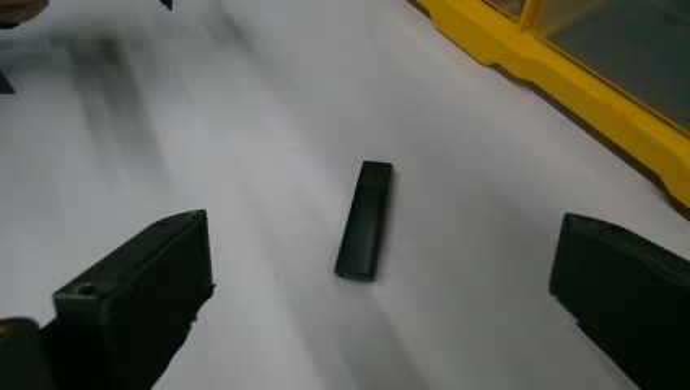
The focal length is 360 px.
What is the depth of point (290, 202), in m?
0.188
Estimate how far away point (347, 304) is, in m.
0.157
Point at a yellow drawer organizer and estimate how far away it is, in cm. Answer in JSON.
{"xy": [599, 51], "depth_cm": 16.8}
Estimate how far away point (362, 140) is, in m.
0.204
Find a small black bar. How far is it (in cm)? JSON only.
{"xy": [358, 255], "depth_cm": 15.9}
